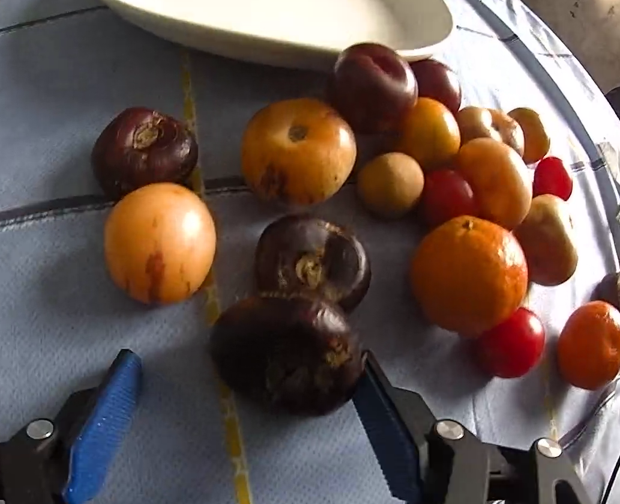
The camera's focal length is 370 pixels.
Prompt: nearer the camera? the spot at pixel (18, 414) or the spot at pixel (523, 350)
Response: The spot at pixel (18, 414).

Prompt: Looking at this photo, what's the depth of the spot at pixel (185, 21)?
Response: 5.2 in.

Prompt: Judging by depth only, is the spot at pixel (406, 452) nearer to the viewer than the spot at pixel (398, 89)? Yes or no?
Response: Yes.

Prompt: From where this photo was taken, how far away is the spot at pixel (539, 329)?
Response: 5.3 in.

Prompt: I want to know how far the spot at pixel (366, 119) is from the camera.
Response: 5.4 in.

